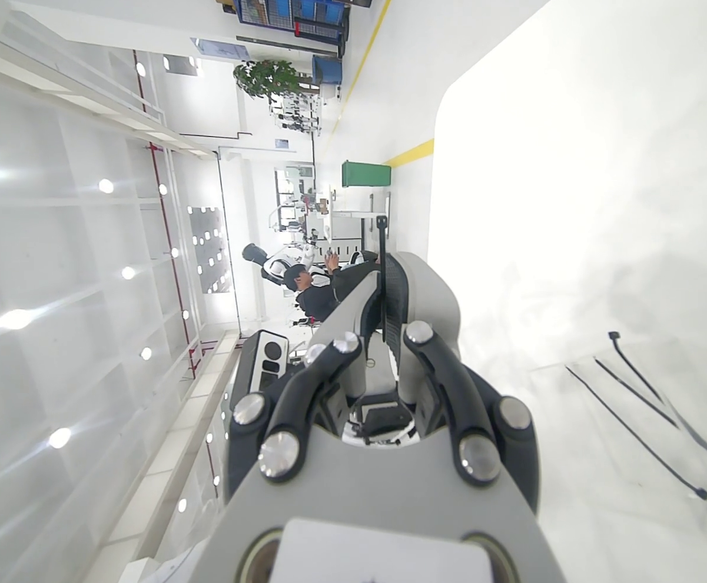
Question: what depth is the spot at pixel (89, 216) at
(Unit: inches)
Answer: ~169.8 inches

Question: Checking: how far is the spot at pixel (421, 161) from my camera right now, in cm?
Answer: ~183.8 centimetres

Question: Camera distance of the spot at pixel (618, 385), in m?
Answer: ~0.179 metres

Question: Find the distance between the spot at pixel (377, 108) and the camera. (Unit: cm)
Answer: ~270.9 centimetres

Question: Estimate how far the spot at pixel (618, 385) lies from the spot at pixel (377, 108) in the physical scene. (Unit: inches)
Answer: ~129.5 inches

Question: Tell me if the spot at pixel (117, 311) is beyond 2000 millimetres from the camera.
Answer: yes

